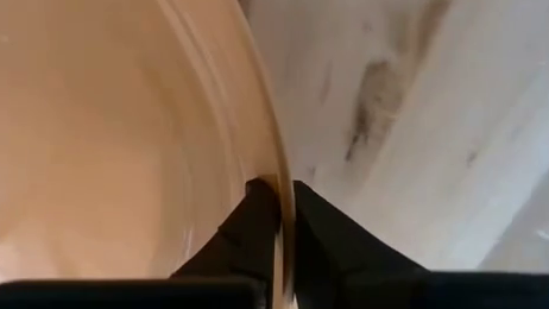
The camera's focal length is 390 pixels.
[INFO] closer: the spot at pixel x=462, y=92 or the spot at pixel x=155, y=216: The spot at pixel x=462, y=92
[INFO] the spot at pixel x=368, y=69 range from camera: 4.1 inches
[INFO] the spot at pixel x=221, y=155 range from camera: 4.6 inches
